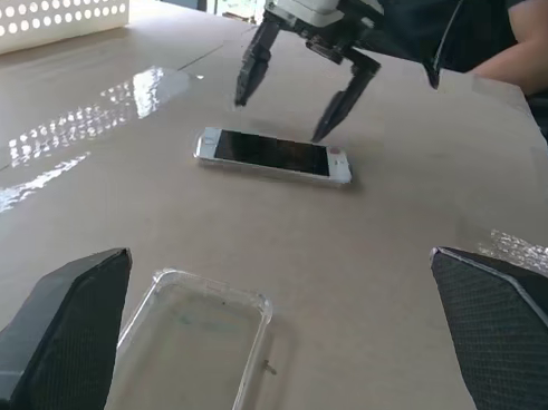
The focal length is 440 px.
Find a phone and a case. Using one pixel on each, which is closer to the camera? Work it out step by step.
Phone: pixel (272, 155), depth: about 33.7 cm
Case: pixel (180, 381), depth: about 18.5 cm
Comparison: 18.5 < 33.7
Closer: case
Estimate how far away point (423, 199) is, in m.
0.322
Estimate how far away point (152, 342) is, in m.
0.198
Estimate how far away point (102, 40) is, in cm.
52.8
